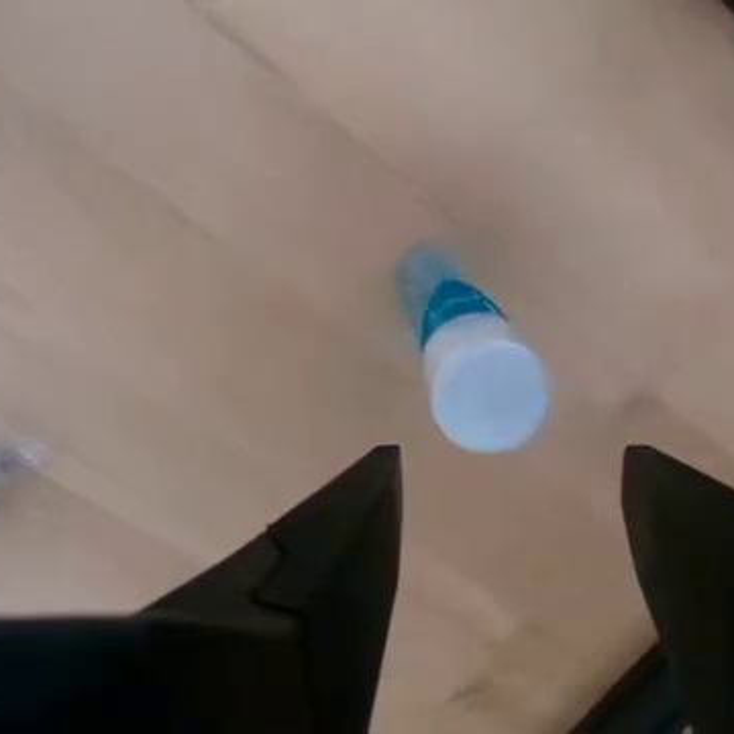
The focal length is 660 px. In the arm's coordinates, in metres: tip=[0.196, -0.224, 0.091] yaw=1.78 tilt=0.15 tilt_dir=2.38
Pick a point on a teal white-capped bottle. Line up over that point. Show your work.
Teal white-capped bottle: at (486, 374)
Where the gripper would land: (504, 437)
Gap right in the picture ≈ -0.003 m
Gap up in the picture ≈ 0.012 m
Picture right, in the arm's axes = (cos(yaw), sin(yaw)) = (cos(1.78), sin(1.78)) = (-0.208, 0.978)
Picture up, in the arm's axes = (-sin(yaw), cos(yaw)) = (-0.978, -0.208)
Move = gap right × picture right + gap up × picture up = -0.003 × (-0.208, 0.978) + 0.012 × (-0.978, -0.208) = (-0.011, -0.005) m
Goal = tip + move = (0.196, -0.224) + (-0.011, -0.005) = (0.185, -0.229) m
Distance to move = √((-0.011)² + (-0.005)²) = 0.012 m
Lined up before the move (within 0.02 m)? 0.012 < 0.02, so yes
